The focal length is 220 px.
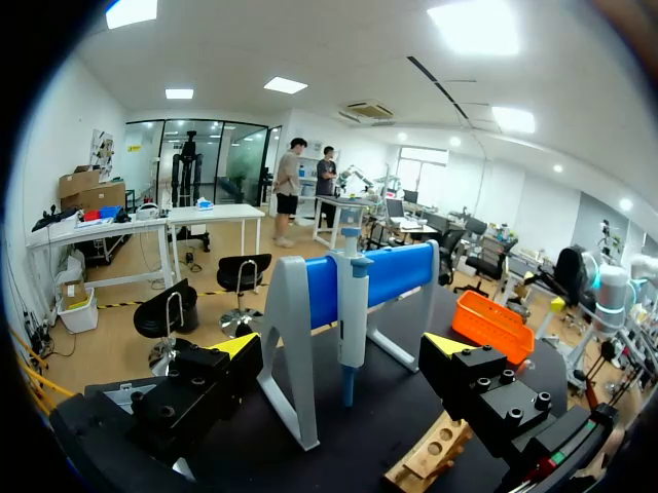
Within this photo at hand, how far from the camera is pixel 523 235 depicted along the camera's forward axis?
3.55m

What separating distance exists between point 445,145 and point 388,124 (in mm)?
1571

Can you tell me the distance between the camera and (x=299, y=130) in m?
4.19

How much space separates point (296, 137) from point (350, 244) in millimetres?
4901

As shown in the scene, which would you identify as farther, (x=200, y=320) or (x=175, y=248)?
(x=200, y=320)

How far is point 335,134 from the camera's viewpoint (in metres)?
4.71

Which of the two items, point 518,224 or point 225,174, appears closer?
point 518,224

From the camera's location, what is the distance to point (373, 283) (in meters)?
0.26

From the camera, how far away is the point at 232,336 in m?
1.34

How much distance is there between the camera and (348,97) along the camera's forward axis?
306.6cm

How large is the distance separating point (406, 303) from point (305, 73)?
3279 mm

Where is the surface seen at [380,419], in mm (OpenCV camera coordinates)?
(70, 279, 295)

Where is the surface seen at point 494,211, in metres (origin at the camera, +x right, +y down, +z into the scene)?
(3.545, -1.067, 4.040)

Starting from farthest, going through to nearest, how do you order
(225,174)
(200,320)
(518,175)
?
(225,174) > (518,175) > (200,320)

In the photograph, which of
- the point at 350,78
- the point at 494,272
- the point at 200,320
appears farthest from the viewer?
the point at 350,78

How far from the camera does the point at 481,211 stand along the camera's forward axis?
4298 mm

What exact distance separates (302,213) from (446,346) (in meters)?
4.94

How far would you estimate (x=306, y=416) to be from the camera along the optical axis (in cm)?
20.8

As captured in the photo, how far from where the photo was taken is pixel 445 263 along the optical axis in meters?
1.84

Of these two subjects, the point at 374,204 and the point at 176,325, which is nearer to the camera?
the point at 176,325

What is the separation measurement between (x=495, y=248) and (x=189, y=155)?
15.828 ft

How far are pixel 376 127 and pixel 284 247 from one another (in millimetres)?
3451

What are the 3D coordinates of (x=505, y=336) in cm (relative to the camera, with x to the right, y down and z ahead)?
(45.4, 21.7, 44.3)
